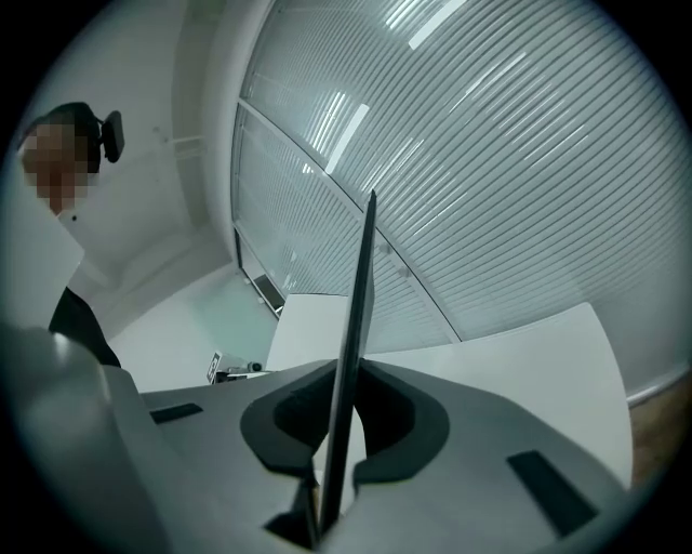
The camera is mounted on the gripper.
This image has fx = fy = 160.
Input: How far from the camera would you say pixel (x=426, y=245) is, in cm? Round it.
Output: 48 centimeters
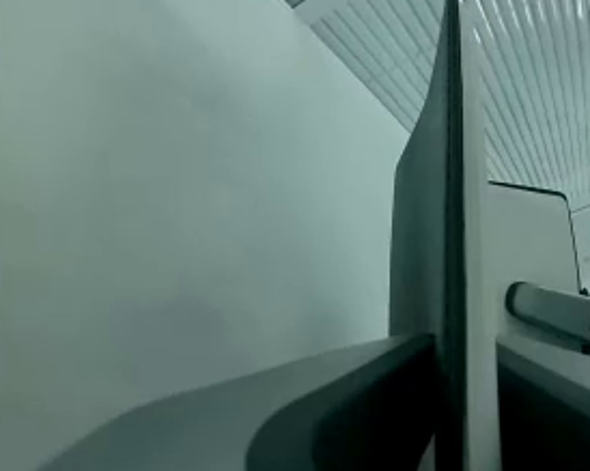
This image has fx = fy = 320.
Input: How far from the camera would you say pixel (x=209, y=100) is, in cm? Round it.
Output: 26 centimeters
